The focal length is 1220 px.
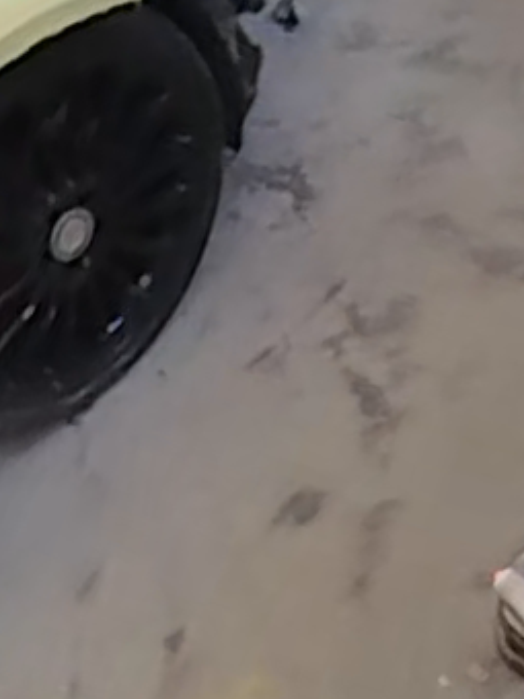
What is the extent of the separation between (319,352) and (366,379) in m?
0.09

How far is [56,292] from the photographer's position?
5.523ft

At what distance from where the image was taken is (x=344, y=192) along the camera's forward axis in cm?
206.1

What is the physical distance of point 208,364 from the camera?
6.086ft

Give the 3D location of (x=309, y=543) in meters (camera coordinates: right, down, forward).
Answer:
(0.068, 0.280, 1.745)

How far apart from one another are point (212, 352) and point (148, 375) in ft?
0.34

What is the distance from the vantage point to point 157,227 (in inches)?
70.62

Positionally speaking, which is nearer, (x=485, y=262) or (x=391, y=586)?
(x=391, y=586)

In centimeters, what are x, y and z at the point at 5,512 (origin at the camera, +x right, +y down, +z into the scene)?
(-37.0, 23.7, 177.3)

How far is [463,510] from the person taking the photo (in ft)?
5.55

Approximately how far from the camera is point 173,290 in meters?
1.89

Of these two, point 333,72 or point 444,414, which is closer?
point 444,414

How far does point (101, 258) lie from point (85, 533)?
0.40 metres

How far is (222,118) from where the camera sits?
6.023 ft

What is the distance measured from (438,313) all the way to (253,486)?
394 millimetres

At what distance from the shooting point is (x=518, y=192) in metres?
2.04

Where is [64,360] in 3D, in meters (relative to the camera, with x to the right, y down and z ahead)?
(-0.281, 0.017, 1.763)

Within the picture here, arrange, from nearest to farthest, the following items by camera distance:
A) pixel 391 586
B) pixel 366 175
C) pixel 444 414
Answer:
pixel 391 586
pixel 444 414
pixel 366 175

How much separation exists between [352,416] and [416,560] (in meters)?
0.26

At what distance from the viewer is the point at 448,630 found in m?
1.59

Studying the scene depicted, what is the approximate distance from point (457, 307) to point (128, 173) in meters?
0.55

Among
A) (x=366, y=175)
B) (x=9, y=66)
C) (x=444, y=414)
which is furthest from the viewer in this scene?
(x=366, y=175)

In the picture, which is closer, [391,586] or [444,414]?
[391,586]
